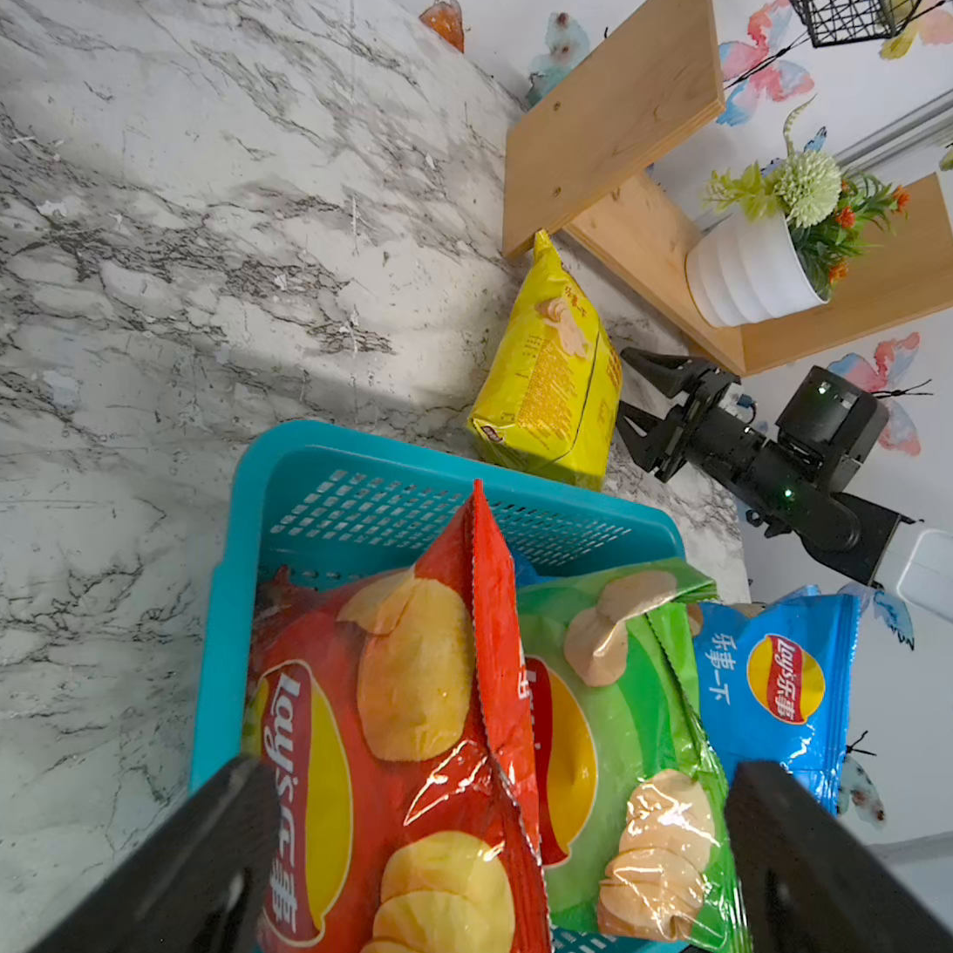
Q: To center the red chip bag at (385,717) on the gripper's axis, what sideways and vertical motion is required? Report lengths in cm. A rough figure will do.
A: left by 3, down by 5
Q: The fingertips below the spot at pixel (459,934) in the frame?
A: no
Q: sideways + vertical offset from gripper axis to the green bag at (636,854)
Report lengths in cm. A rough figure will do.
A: right by 5, down by 14
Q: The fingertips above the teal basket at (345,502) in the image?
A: no
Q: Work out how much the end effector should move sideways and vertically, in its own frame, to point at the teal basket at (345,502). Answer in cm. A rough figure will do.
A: left by 8, down by 7
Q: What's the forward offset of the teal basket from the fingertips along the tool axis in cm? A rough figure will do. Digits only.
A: 20
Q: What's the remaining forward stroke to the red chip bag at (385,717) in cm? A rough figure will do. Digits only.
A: 5
